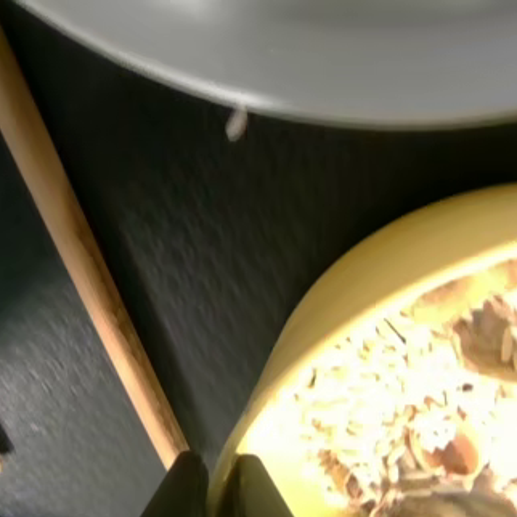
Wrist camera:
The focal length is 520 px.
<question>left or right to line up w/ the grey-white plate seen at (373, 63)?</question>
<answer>right</answer>
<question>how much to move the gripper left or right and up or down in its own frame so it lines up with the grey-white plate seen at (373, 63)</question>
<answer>right 1.0 inches, up 2.7 inches</answer>
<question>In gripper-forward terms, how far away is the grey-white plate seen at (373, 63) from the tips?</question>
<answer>0.7 inches</answer>
